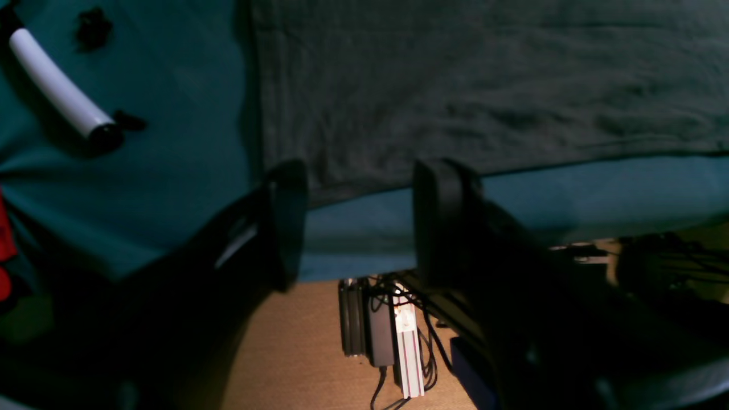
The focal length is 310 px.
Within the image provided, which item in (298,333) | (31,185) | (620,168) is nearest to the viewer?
(31,185)

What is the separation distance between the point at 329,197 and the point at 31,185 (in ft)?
0.587

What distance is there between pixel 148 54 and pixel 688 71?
37.9 cm

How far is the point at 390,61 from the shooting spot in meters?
0.207

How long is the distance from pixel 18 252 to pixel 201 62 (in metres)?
0.158

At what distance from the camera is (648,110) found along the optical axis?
0.218 metres

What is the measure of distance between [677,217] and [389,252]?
21.3 cm

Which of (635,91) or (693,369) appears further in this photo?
(635,91)

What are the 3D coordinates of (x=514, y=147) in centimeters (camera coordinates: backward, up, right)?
(-20.7, 4.1, 9.6)

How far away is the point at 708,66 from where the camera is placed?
22.8 cm

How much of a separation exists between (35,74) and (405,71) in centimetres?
22.7

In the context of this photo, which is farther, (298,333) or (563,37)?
(298,333)

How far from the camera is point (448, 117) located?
0.674 feet

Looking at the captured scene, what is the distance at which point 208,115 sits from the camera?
19.5 centimetres

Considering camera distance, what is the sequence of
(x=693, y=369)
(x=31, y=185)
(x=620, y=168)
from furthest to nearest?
1. (x=620, y=168)
2. (x=31, y=185)
3. (x=693, y=369)

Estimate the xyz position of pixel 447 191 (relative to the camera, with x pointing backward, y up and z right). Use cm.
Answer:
(-8.2, 0.4, 2.1)

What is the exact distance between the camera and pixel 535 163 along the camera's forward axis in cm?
20.7

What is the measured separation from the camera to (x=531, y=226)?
20.7cm

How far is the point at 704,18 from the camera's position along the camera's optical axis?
23.2cm

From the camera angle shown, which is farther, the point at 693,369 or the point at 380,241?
the point at 380,241

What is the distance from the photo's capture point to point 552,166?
8.26 inches

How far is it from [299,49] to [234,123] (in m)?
0.065

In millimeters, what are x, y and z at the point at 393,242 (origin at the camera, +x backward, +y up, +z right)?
(-206, -23, 15)
